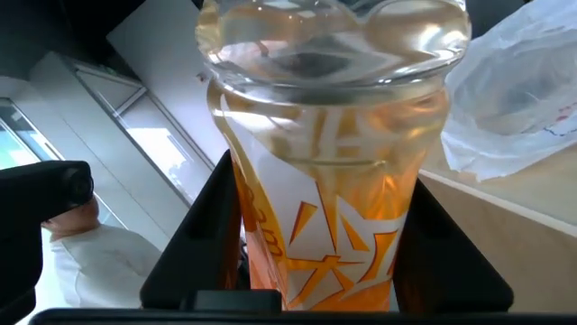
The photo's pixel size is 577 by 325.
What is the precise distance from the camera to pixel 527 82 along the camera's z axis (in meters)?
0.52

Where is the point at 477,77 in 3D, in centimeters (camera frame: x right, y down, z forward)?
(34.8, -15.6, 53.3)

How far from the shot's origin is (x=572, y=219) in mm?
284

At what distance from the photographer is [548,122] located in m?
0.39

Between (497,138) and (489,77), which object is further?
(489,77)

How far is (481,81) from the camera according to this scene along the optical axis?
1.756 feet

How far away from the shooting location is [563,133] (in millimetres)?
364

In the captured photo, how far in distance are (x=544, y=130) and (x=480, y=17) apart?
46.0 cm

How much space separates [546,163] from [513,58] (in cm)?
25.9

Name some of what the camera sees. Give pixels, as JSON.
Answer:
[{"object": "bottle", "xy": [325, 181]}]

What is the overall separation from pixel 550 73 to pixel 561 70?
1.4 cm

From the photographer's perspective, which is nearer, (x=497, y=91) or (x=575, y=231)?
(x=575, y=231)

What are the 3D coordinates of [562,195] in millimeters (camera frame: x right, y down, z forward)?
(295, 35, 313)

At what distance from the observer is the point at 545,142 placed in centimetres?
37.3

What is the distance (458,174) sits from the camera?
495mm

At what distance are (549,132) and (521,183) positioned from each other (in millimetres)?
76

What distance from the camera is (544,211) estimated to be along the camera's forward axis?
315mm
